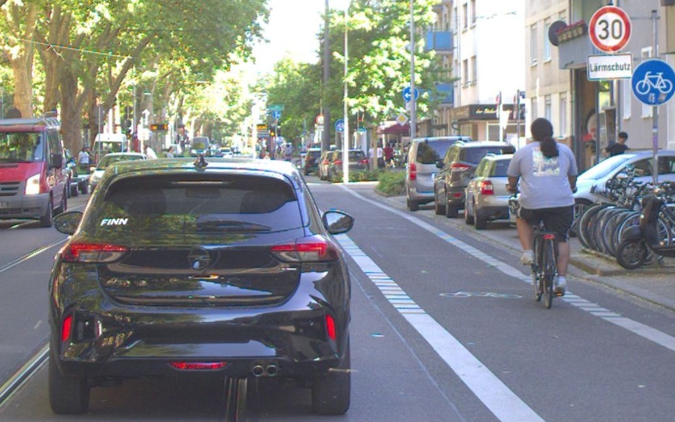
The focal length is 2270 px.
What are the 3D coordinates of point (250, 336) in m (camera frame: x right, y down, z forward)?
(-0.45, 0.65, 11.89)

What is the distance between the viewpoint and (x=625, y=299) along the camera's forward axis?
23.9m

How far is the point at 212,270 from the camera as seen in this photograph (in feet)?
39.3

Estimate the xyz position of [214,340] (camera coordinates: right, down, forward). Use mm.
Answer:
(-641, 676, 11880)

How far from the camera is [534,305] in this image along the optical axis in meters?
22.4

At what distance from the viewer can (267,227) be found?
1211 centimetres

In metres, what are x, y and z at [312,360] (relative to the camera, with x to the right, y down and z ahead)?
(-0.13, 0.78, 11.99)

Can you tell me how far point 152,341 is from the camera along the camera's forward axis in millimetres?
11931

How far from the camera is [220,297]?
39.4 ft

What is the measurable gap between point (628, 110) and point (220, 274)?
55.8 m

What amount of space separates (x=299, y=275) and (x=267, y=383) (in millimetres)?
663

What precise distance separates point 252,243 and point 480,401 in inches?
102

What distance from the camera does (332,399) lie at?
41.0 feet

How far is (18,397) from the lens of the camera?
1378cm

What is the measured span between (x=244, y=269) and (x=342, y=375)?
2.51ft

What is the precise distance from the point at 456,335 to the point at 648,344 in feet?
5.11

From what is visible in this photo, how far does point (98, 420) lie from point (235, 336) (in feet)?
3.22

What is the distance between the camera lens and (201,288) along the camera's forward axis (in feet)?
38.4
